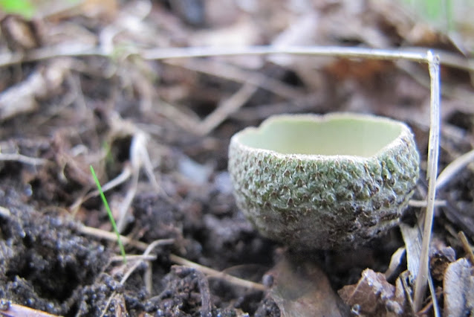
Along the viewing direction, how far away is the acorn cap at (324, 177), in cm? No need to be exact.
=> 6 cm
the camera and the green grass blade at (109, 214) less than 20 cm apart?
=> Yes
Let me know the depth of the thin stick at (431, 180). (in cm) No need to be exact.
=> 7 cm
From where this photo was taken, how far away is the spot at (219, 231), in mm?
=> 82 mm
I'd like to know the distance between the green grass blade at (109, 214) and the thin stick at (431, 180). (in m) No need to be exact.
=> 0.03 m
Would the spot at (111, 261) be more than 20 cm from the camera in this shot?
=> No
